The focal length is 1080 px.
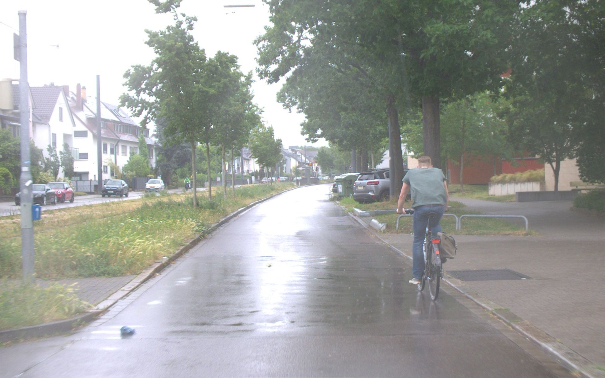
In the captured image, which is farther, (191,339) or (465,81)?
(465,81)

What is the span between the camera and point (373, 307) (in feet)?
40.3

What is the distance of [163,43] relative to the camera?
34286mm

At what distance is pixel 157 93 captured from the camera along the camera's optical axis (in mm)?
35395

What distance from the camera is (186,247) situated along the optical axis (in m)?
20.9

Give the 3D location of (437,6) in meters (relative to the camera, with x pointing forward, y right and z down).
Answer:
(27.36, 3.46, -4.51)

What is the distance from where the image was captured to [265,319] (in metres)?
11.3

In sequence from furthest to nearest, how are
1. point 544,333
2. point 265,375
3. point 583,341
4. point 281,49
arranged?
point 281,49 → point 544,333 → point 583,341 → point 265,375

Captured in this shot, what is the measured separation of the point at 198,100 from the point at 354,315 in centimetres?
2435

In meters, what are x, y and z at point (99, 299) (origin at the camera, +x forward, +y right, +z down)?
(13.40, -2.50, 1.41)

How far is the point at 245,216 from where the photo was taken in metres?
38.5

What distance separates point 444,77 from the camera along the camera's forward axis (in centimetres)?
2848

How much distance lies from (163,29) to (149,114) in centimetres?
281

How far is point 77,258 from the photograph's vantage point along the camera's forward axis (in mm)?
16677

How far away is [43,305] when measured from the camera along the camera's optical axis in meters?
9.98

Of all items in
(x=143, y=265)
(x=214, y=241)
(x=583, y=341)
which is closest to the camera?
(x=583, y=341)

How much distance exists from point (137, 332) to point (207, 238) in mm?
14522

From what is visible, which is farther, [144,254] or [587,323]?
[144,254]

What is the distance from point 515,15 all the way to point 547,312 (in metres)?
16.3

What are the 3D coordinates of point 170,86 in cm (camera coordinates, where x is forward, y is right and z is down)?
(3586, -431, -327)

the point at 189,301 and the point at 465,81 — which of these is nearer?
the point at 189,301

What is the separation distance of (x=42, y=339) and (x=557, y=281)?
23.9 feet

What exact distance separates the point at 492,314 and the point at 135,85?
2577 centimetres
